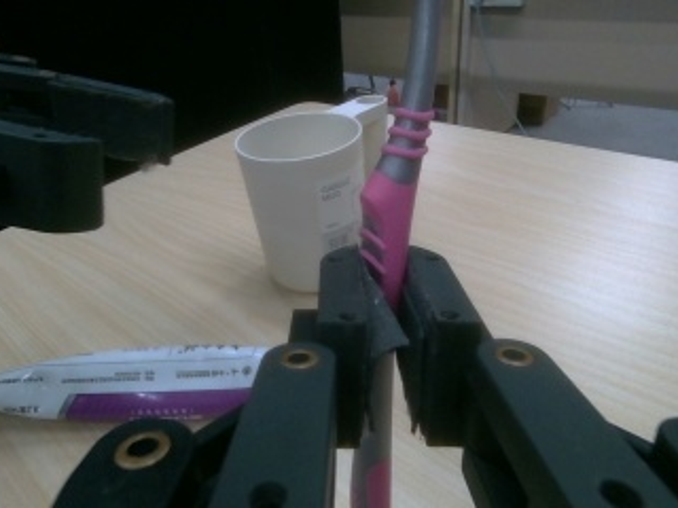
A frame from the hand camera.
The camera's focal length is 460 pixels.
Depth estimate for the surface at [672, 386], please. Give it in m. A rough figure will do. 0.22
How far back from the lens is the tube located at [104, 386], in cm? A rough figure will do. 21
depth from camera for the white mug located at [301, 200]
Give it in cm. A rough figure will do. 25
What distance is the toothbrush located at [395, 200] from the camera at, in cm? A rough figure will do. 8
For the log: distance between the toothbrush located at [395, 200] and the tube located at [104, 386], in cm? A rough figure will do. 20
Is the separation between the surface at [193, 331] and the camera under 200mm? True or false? false
